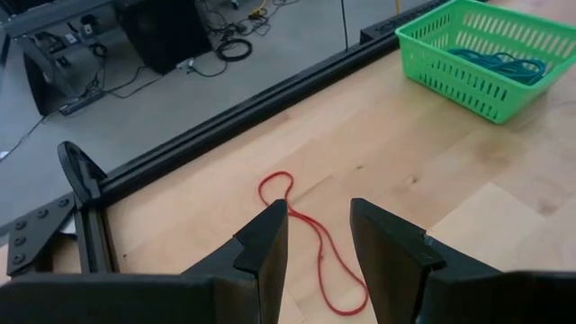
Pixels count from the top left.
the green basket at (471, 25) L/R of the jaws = right
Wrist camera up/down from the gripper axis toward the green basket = up
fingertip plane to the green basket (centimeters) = 29.2
